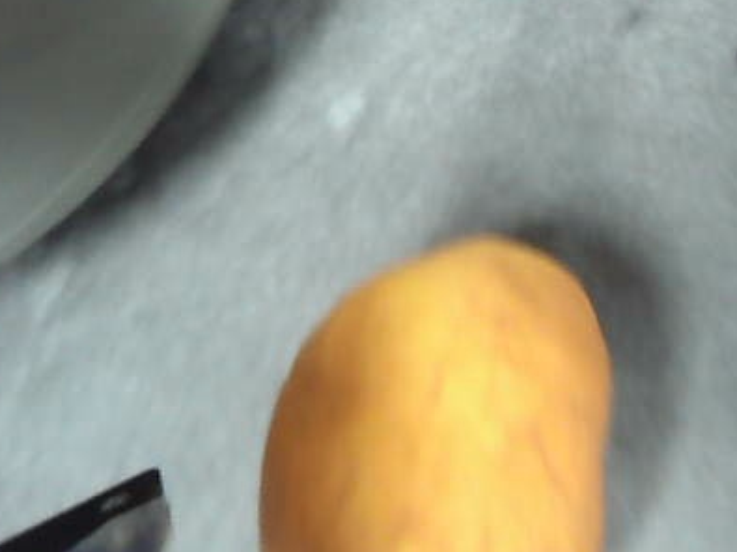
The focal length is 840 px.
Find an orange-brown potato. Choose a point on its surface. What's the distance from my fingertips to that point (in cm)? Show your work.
Where the fingertips would meet: at (463, 491), depth ≈ 13.4 cm
Orange-brown potato: at (431, 504), depth ≈ 12.3 cm
Forward = object depth − fingertip depth = 12.3 − 13.4 = -1.1 cm
Right of the fingertips ≈ -0.5 cm
Down from the fingertips ≈ 0.0 cm
Straight-line distance = √(forward² + right² + down²) = √((-1.1)² + (-0.5)² + 0.0²) = 1.2 cm
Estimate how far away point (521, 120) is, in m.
0.18
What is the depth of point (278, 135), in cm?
19.3
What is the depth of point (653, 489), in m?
0.18
